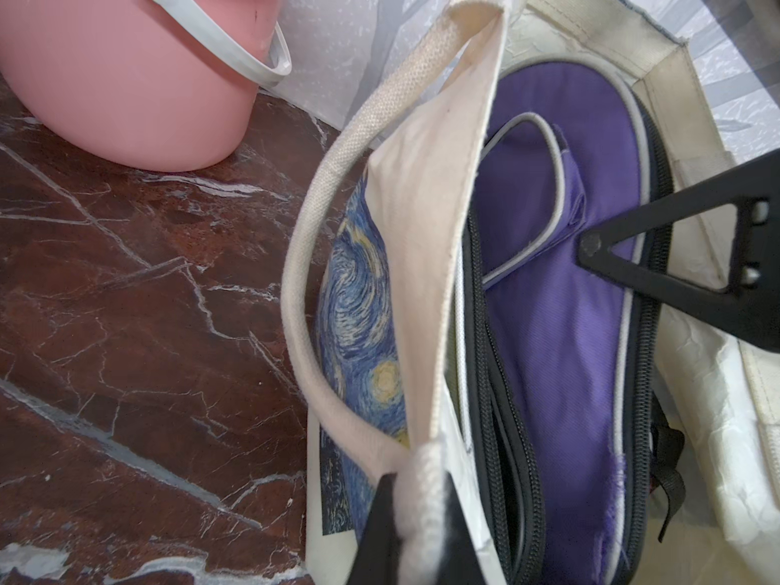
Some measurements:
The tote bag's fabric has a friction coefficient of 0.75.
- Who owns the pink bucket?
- I can't tell from the photo who owns it.
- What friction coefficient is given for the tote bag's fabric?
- It's 0.75.
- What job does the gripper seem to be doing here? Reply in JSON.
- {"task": "handling a tote bag that has a purple zippered item inside, possibly to put the item in or take it out"}
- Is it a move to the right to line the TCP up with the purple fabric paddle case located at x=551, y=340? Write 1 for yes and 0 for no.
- 1
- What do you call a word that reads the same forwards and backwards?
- It's called a palindrome.
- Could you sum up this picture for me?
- A black gripper reaches over an open cream tote bag with a swirling blue and yellow print and a purple zippered item inside, on a reddish-brown marbled surface near a pink bucket.
